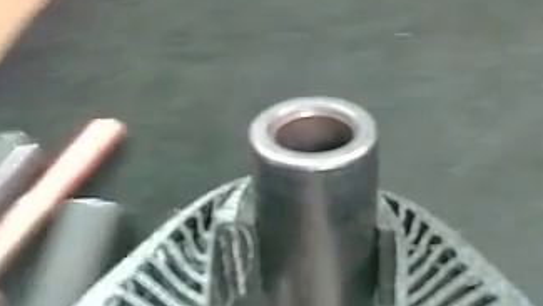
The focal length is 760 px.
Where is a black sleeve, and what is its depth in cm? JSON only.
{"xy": [311, 199], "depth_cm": 10.6}
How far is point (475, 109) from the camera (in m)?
0.22
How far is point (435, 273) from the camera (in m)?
0.10
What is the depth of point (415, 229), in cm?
11.5
